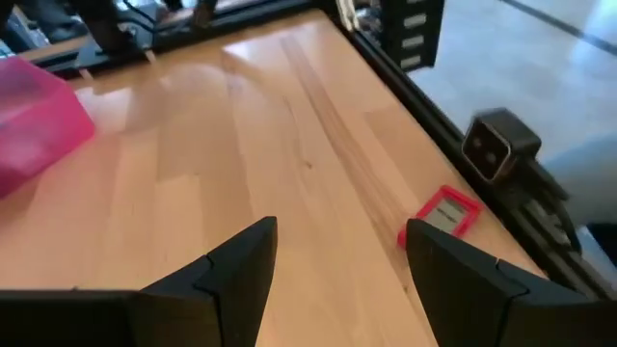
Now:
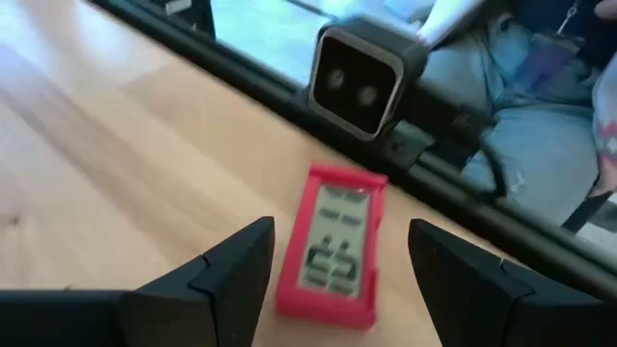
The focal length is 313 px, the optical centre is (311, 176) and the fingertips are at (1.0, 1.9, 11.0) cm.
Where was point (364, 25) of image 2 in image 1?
[502, 119]
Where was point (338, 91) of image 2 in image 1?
[477, 149]
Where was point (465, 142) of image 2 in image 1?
[548, 205]
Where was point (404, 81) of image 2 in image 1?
[515, 156]
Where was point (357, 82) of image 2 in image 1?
[487, 148]
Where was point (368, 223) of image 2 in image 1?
[459, 224]
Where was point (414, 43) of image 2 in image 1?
[528, 137]
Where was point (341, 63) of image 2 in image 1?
[481, 135]
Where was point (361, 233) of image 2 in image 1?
[453, 227]
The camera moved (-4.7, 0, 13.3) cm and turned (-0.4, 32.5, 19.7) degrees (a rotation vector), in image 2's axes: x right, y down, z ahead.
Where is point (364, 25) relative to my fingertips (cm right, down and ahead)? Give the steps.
Same point in image 1: (502, 119)
Lens distortion: small
With the camera's turn undone = (502, 119) rotated by (0.4, -32.5, -19.7) degrees = (282, 100)
Disparity in x = 282 − 364 = -82 px
Pixels from centre = 282 − 311 = -29 px
Depth = (focal length × move right − pixels from centre × move ahead) ÷ disparity = (313 × (-4.7) − (-29) × 13.3) ÷ (-82) = (-1471.1 − (-385.7)) ÷ (-82) = -1085.4 ÷ (-82) = 13.2 cm
Right of the camera = (x − centre x) × depth ÷ focal length = (364 − 311) × 13.2 ÷ 313 = 2.2 cm
Down from the camera = (y − centre y) × depth ÷ focal length = (25 − 176) × 13.2 ÷ 313 = -6.4 cm
Offset = (right, down, depth) − fingertips = (2.2, -6.4, 13.2) − (1.0, 1.9, 11.0) = (1.2, -8.3, 2.2) cm
Is that point where the fingertips would close? no
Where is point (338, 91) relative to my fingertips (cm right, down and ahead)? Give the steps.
Same point in image 1: (477, 149)
Lens distortion: small
With the camera's turn undone = (477, 149) rotated by (0.4, -32.5, -19.7) degrees = (272, 130)
Disparity in x = 272 − 338 = -66 px
Pixels from centre = 272 − 311 = -39 px
Depth = (focal length × move right − pixels from centre × move ahead) ÷ disparity = (313 × (-4.7) − (-39) × 13.3) ÷ (-66) = (-1471.1 − (-518.7)) ÷ (-66) = -952.4 ÷ (-66) = 14.4 cm
Right of the camera = (x − centre x) × depth ÷ focal length = (338 − 311) × 14.4 ÷ 313 = 1.2 cm
Down from the camera = (y − centre y) × depth ÷ focal length = (91 − 176) × 14.4 ÷ 313 = -3.9 cm
Offset = (right, down, depth) − fingertips = (1.2, -3.9, 14.4) − (1.0, 1.9, 11.0) = (0.2, -5.8, 3.4) cm
Is that point where the fingertips would close? no
